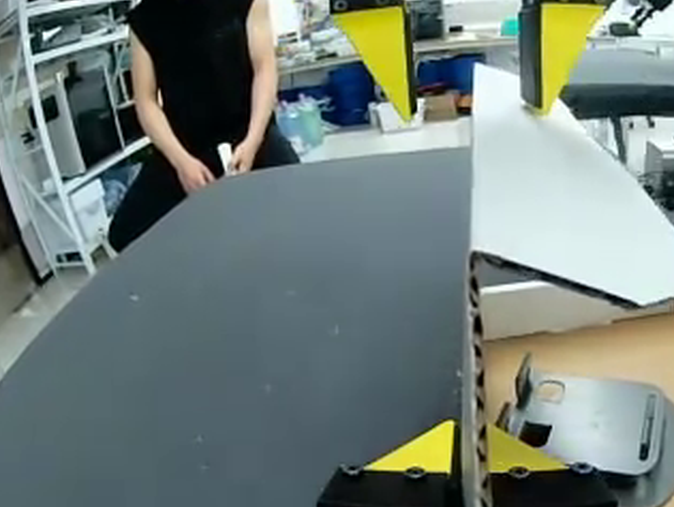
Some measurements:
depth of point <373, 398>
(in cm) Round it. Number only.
26
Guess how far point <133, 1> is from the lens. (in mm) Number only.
3151
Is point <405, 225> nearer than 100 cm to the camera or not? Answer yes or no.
yes
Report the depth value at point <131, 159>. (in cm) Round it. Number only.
322
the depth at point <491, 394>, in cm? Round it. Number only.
23
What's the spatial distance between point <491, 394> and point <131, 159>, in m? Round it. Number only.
3.54
